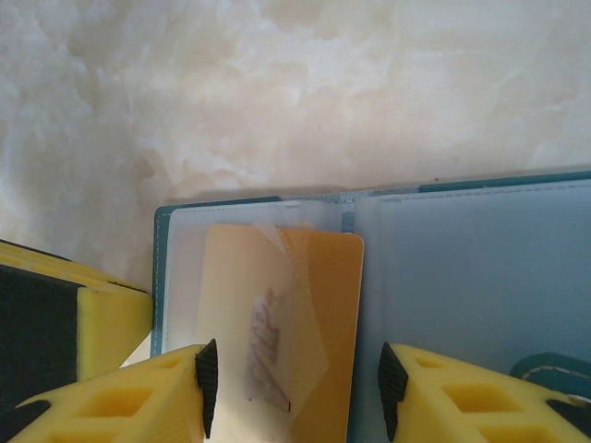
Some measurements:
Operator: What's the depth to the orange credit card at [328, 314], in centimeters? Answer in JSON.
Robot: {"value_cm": 10}
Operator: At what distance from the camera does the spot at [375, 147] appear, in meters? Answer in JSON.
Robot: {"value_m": 0.11}
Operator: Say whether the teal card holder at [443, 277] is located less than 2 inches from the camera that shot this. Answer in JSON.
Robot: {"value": false}
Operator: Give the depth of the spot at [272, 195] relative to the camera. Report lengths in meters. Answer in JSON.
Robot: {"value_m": 0.13}
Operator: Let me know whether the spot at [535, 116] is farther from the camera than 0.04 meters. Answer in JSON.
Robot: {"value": true}
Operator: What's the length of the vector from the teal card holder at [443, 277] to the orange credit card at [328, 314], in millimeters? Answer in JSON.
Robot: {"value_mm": 32}
